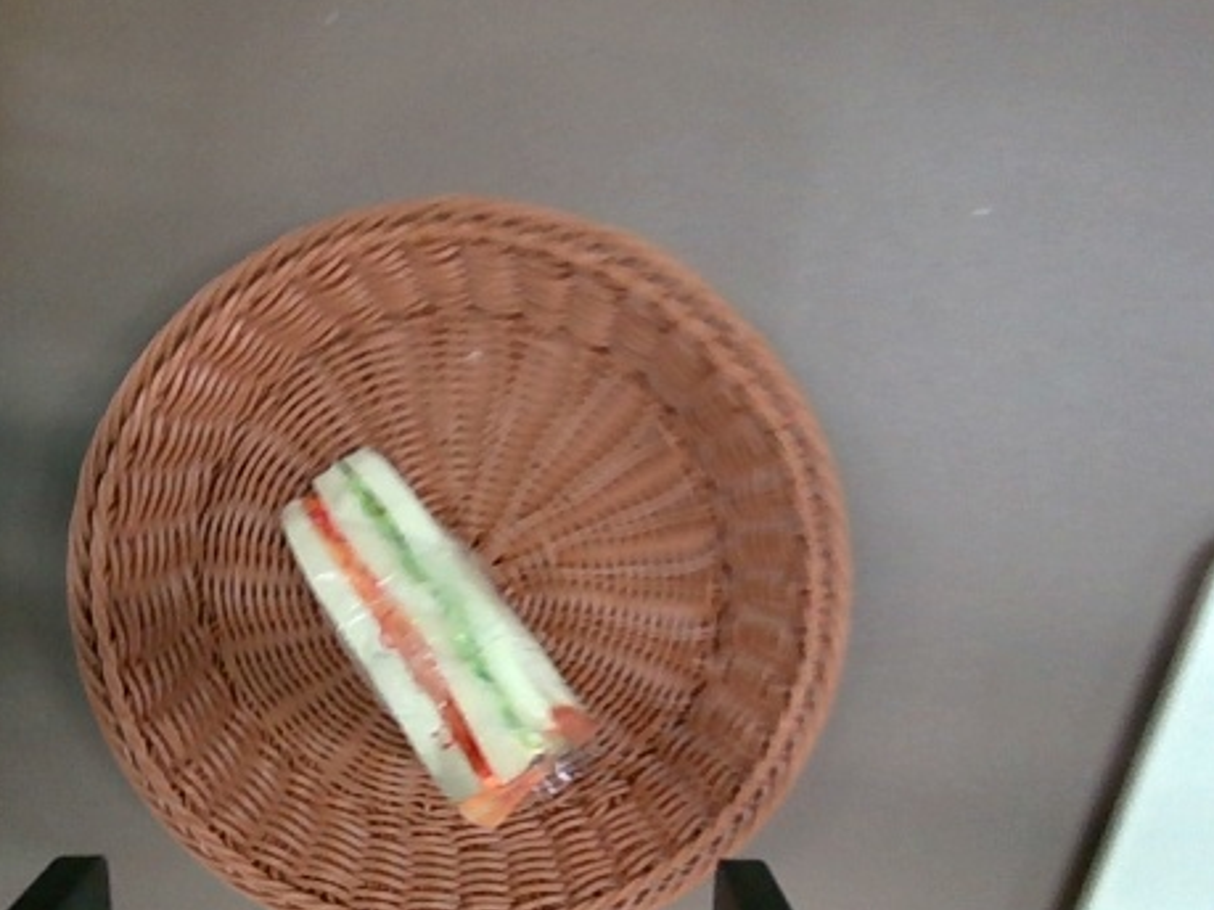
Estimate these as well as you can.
Find the true width of the sandwich. A rough figure will do.
Answer: 5 cm
Give the depth of the sandwich relative to the camera. A rough figure will do.
Answer: 35 cm
How far away from the viewer does the round reddish-brown wicker basket sit? A rough figure will do.
Answer: 41 cm
Estimate the real-world distance between the sandwich @ column 432, row 641 and the round reddish-brown wicker basket @ column 673, row 429. A rough figure will do.
Answer: 14 cm
